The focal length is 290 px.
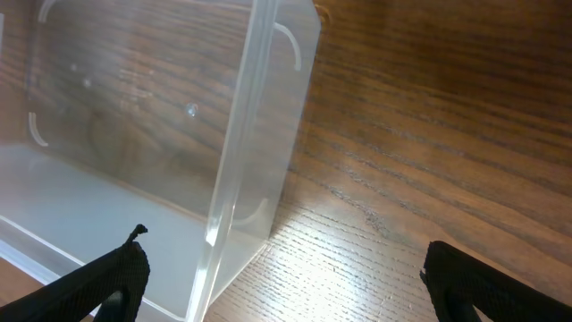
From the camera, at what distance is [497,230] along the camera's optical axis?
15.8 centimetres

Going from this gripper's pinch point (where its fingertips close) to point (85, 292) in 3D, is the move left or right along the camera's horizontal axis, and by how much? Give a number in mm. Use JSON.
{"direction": "left", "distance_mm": 45}

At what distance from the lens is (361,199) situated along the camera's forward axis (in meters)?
0.183

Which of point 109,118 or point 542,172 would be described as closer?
point 542,172

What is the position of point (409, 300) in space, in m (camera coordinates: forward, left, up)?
(0.177, -0.078, -0.087)

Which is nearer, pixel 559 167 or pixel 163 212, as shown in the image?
pixel 559 167

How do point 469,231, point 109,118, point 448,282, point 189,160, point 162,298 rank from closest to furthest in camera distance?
point 448,282 < point 162,298 < point 469,231 < point 189,160 < point 109,118

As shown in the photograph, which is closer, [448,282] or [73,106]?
[448,282]

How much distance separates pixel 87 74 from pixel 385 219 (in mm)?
283

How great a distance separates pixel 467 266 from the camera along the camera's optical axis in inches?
3.05

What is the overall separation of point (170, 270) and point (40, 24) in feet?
0.940

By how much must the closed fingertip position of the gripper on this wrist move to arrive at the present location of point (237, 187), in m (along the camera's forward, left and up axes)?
(0.007, 0.016, 0.025)

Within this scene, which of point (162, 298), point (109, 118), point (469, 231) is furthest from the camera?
point (109, 118)

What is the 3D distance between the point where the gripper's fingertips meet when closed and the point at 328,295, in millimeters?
120

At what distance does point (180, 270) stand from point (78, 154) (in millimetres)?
187

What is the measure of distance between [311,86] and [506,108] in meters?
0.109

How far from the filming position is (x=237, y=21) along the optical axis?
0.206 metres

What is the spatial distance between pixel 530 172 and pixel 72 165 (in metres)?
0.359

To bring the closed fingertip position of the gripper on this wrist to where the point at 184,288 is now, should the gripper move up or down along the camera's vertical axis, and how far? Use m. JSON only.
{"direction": "down", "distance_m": 0.033}

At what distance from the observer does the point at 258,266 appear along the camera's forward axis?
21.3 cm

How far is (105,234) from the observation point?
18.7 cm

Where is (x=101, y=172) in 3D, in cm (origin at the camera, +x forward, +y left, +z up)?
(26.6, 16.8, -1.2)

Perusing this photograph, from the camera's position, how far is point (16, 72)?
302 mm

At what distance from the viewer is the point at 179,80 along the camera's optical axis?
0.747 feet

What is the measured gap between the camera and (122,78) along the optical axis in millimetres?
249

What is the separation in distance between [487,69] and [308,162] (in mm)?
113

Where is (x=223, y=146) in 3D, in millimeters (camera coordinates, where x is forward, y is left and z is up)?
(219, 45, 10)
